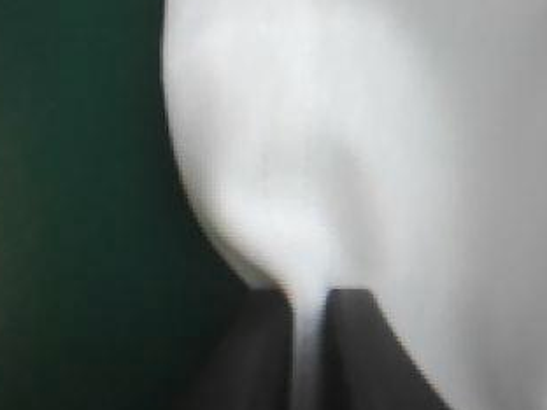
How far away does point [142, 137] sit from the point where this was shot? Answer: 11.6cm
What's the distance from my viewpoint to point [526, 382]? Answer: 12.1cm
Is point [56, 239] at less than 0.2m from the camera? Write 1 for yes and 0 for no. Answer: 1
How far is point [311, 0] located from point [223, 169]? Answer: 2.7cm
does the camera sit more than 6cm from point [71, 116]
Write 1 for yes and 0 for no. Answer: 1
